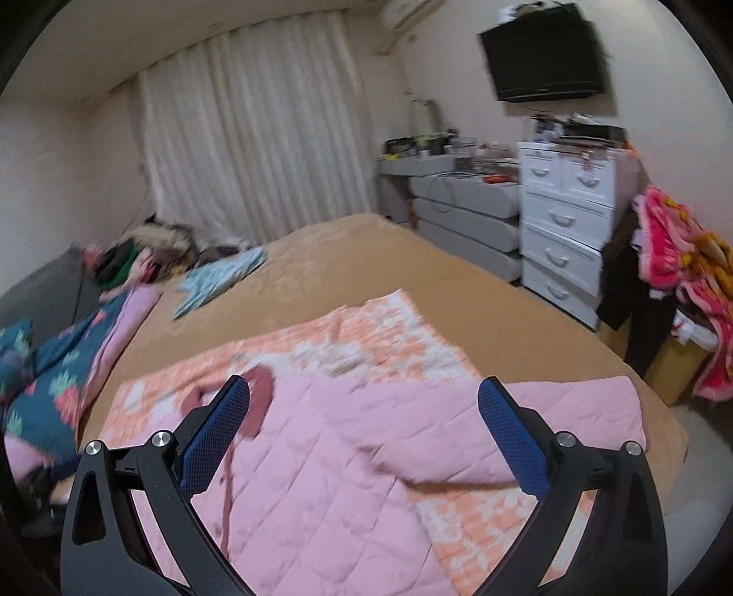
Input: which is deeper the spot at pixel (283, 266) or the jacket at pixel (320, 458)
Output: Looks like the spot at pixel (283, 266).
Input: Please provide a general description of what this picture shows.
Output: The picture shows a bedroom in which a quilted pink garment is spread out on a bed in front of a two-fingered gripper, with pale curtains, drawers, a wall-mounted television and piles of fabric in the background.
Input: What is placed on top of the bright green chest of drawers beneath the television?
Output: The chest is white; assorted items sit on it.
Input: which is nearer, the spot at pixel (458, 271) or the spot at pixel (475, 524)
Output: The spot at pixel (475, 524) is nearer the lens.
Input: Of the spot at pixel (507, 349) and the spot at pixel (309, 246), which is a longer way from the camera?
Output: That's the spot at pixel (309, 246).
